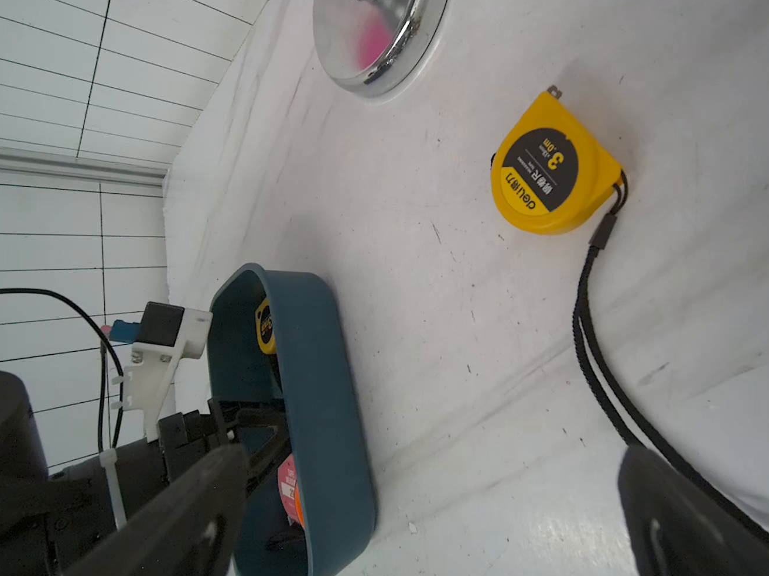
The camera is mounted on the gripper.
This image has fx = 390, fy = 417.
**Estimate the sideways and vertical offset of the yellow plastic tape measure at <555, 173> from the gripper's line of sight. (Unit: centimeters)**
5.6 cm right and 3.4 cm up in the gripper's frame.

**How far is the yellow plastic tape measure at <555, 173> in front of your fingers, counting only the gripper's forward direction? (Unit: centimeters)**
11.7 cm ahead.

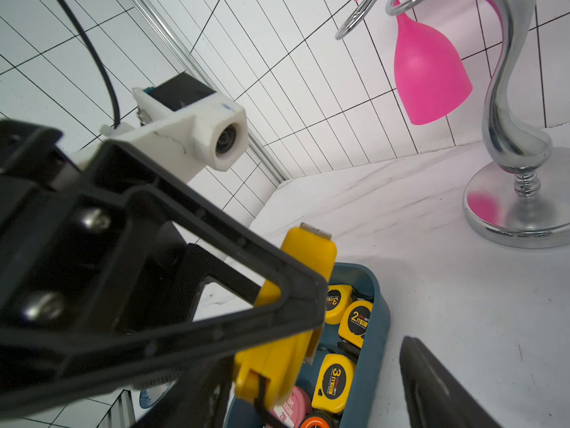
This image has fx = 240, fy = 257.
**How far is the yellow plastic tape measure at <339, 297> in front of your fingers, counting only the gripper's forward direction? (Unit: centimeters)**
20.8 cm ahead.

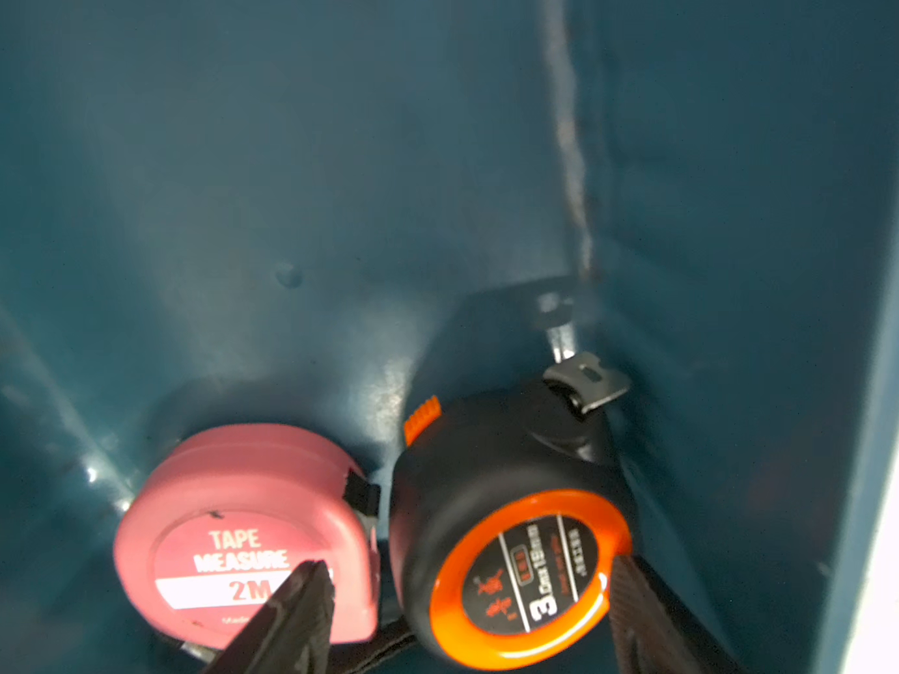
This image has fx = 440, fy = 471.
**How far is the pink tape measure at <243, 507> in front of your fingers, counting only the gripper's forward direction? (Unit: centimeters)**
0.8 cm ahead.

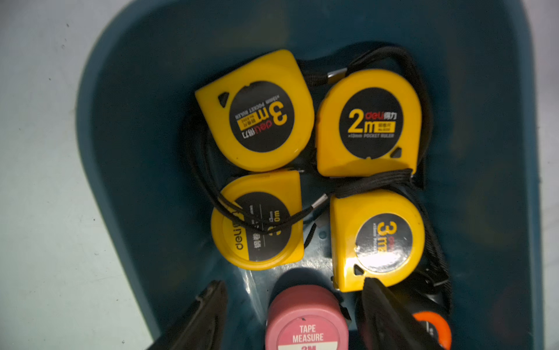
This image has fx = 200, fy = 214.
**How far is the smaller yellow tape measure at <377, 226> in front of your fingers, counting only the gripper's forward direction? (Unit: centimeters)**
2.3 cm ahead.

